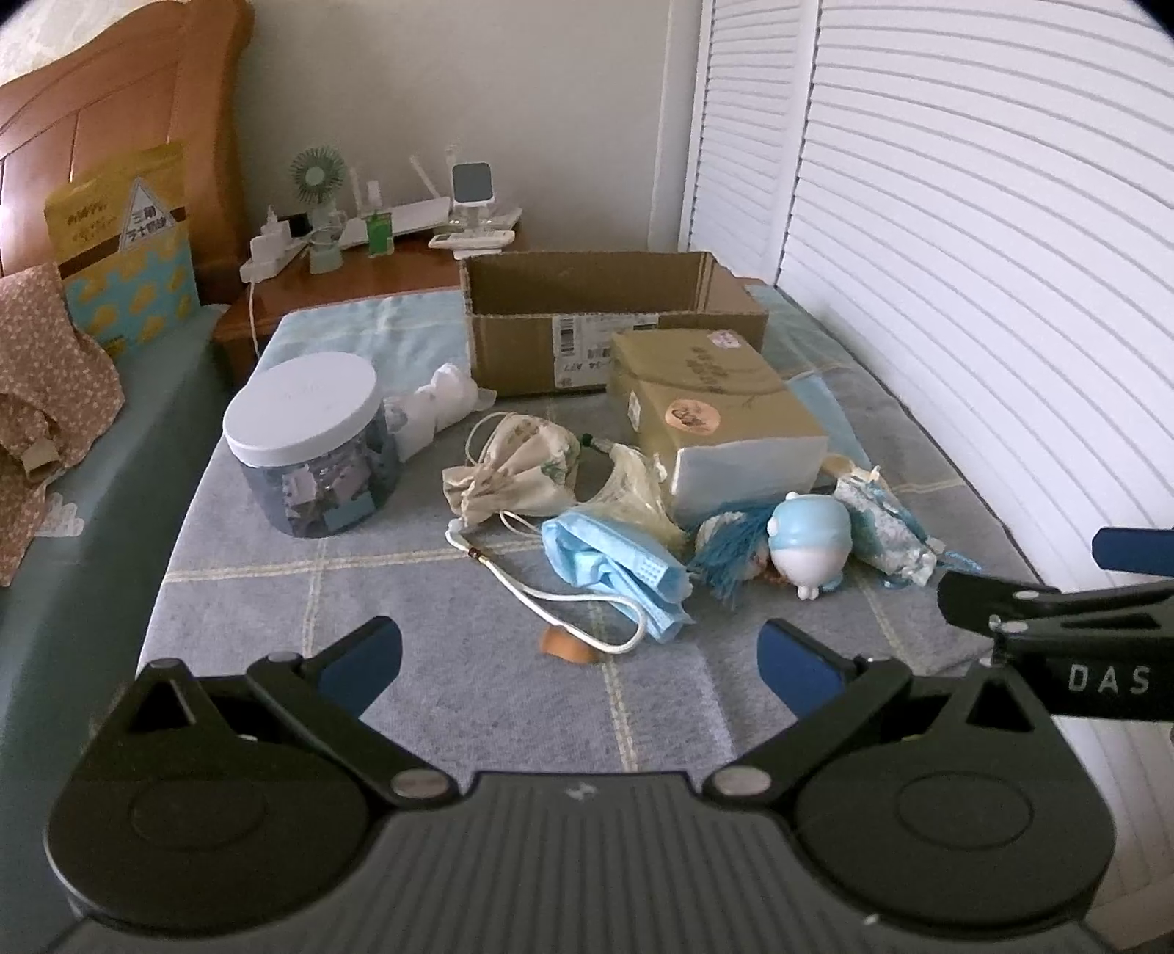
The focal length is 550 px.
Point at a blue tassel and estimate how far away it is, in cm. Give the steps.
Pixel: (727, 551)
Edge pixels: (711, 536), (753, 556)
Size in the image = √((753 - 711)² + (556 - 536)²) = 47 px
Physical size ≈ 2.4 cm
Depth = focal length · physical size / size in the image = 550 · 2.4 / 47 = 28.1 cm
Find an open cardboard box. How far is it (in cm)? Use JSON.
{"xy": [610, 323], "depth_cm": 36.5}
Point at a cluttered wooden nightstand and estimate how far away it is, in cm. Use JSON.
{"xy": [353, 287], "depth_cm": 71.0}
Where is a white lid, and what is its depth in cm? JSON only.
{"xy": [312, 448], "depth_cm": 26.0}
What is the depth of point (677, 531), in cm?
28.0
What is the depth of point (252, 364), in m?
0.678
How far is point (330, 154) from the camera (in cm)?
66.6
